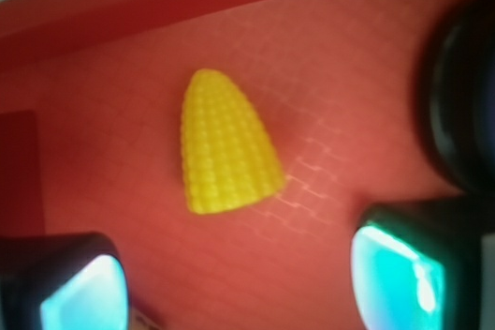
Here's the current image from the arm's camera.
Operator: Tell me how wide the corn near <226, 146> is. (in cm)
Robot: 2.6 cm
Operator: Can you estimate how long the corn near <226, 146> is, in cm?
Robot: 4.3 cm
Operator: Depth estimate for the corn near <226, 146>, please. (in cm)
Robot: 8.6 cm
